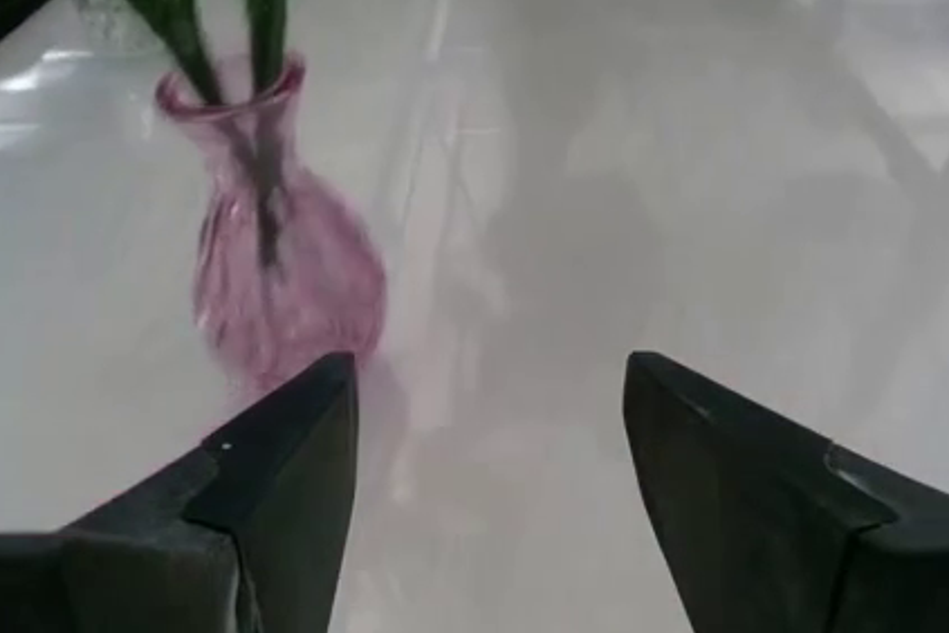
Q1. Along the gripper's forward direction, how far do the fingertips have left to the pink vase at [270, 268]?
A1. ~97mm

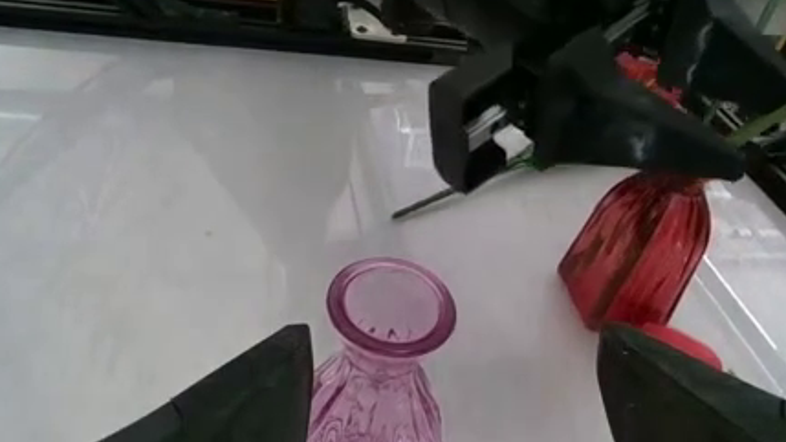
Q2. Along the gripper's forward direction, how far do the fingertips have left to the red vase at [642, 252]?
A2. ~191mm

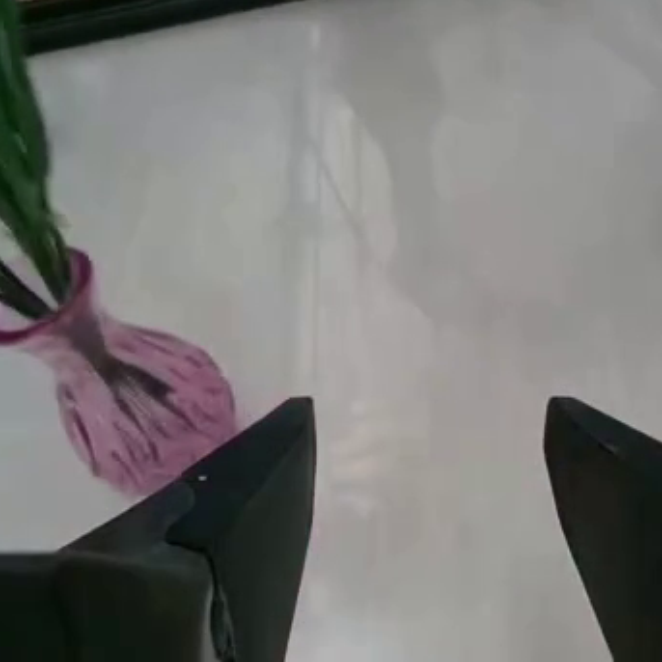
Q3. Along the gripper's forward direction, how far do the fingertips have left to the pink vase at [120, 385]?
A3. ~92mm

